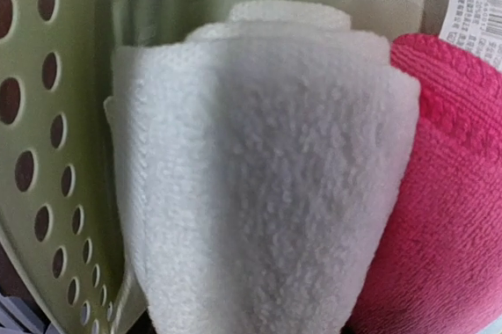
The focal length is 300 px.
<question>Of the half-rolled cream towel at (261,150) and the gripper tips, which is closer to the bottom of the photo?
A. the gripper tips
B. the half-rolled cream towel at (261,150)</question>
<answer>A.</answer>
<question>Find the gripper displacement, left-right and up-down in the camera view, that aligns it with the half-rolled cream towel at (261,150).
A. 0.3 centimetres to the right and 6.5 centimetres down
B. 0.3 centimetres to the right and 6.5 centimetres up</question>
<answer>B.</answer>
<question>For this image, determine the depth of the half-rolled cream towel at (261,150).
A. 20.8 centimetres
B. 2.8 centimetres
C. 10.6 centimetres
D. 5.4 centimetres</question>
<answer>D.</answer>
